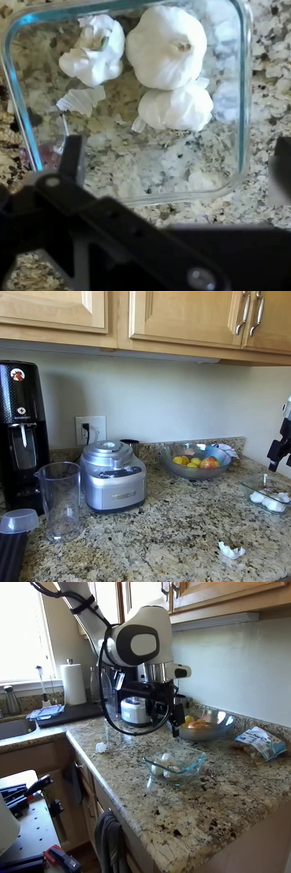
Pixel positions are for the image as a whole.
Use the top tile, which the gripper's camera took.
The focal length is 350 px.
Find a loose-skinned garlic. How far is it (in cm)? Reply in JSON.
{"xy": [96, 52], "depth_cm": 24.0}
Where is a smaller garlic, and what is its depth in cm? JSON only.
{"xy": [177, 107], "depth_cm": 26.5}
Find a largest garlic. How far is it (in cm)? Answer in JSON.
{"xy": [167, 48], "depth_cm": 24.3}
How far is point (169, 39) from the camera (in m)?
0.241
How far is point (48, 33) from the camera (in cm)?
28.3
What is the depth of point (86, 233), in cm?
9.1
